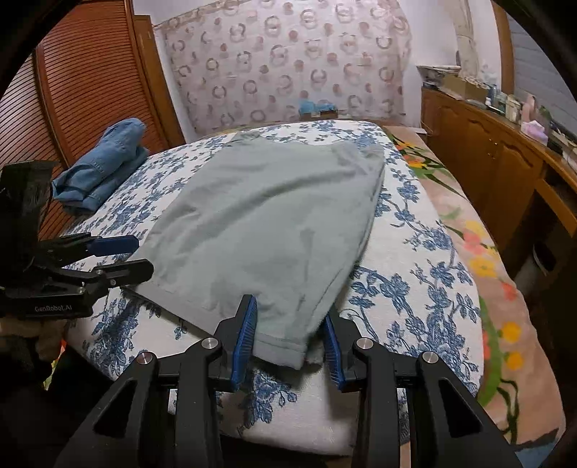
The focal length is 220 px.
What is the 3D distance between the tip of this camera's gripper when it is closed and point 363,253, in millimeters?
69

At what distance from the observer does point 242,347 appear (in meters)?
0.079

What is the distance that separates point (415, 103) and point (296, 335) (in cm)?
224.5

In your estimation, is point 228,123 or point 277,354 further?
point 228,123

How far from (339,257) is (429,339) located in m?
0.080

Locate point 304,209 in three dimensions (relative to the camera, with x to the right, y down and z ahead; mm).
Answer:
(16, -31, 189)

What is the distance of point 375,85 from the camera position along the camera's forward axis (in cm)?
144.7

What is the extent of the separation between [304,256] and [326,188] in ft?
0.290

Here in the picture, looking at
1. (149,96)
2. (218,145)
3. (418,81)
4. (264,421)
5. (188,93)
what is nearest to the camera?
(264,421)

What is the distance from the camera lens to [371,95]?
1.524m

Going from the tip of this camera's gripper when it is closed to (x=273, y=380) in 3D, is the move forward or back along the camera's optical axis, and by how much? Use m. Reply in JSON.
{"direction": "back", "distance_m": 0.023}

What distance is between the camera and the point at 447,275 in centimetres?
12.8

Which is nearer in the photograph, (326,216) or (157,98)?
(326,216)

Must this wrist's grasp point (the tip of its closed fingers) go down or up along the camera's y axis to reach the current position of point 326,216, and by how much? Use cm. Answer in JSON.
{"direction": "up", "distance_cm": 6.0}

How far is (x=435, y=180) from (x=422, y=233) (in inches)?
27.56

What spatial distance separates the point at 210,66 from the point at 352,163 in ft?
7.166

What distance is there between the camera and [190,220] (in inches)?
7.82

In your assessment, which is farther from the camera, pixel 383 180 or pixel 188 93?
pixel 188 93

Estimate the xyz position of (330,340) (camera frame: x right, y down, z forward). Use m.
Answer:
(0.018, 0.039, 0.084)

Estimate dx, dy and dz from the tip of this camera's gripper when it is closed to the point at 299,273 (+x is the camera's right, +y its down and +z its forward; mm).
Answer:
(7, -19, 11)

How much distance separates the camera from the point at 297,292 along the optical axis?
0.129 m

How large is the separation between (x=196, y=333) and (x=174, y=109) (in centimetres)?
250.6

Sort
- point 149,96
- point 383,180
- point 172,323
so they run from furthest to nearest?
point 149,96 > point 383,180 > point 172,323

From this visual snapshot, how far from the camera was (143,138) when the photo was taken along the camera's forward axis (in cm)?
100.9

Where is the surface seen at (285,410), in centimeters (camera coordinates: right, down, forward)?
(0.0, 8.5, 9.3)

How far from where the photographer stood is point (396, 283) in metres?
0.134

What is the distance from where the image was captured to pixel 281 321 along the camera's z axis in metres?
0.119
